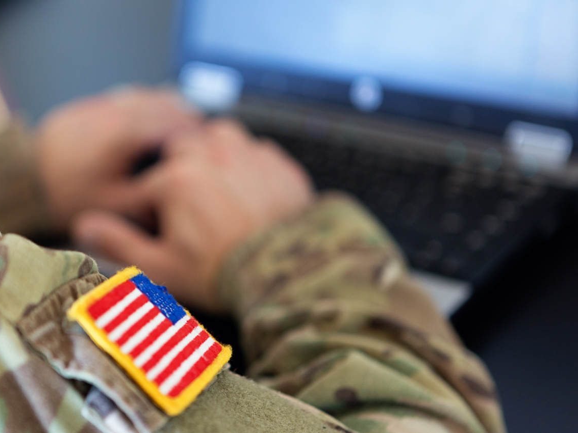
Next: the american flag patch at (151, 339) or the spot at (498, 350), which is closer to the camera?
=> The american flag patch at (151, 339).
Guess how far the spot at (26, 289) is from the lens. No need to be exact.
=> 32 cm.
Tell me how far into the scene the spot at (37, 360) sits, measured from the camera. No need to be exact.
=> 31 cm.
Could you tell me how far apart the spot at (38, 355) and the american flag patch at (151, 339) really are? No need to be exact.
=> 4 cm.
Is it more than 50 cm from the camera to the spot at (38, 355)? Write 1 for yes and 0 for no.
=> 0
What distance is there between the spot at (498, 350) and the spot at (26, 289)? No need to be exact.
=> 28 cm.
